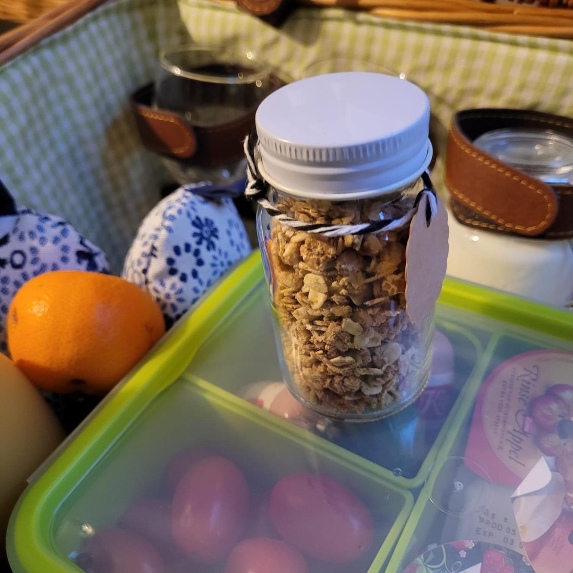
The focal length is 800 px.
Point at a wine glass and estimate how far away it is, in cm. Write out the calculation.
Position in the image: (211, 102)
Edge pixels: (209, 180), (212, 46)
Apparent span = sqrt((212 - 209)**2 + (180 - 46)**2) = 134 px
True span ~ 7.5 cm
Depth = focal length * true span / apparent span = 800 * 7.5 / 134 = 44.8 cm
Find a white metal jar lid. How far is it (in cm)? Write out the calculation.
Position in the image: (343, 135)
Edge pixels: (259, 144), (427, 128)
Apparent span = sqrt((427 - 259)**2 + (144 - 128)**2) = 169 px
True span ~ 5.2 cm
Depth = focal length * true span / apparent span = 800 * 5.2 / 169 = 24.6 cm
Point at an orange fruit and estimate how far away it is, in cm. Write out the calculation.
Position in the image: (80, 330)
Edge pixels: (8, 337), (163, 322)
Apparent span = sqrt((163 - 8)**2 + (337 - 322)**2) = 156 px
True span ~ 6.2 cm
Depth = focal length * true span / apparent span = 800 * 6.2 / 156 = 31.8 cm
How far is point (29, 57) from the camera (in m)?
0.40
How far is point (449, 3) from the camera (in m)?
0.38
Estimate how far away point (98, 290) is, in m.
0.32
